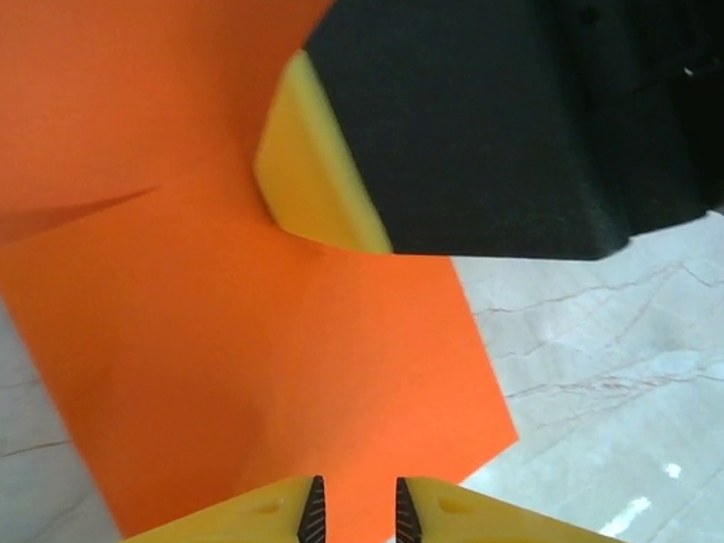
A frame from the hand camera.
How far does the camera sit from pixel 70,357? 10.4 cm
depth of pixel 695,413 17.9 cm
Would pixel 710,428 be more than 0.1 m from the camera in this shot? yes
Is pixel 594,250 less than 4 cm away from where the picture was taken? no
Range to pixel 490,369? 14.5 cm
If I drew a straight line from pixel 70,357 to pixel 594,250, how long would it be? 9.5 cm
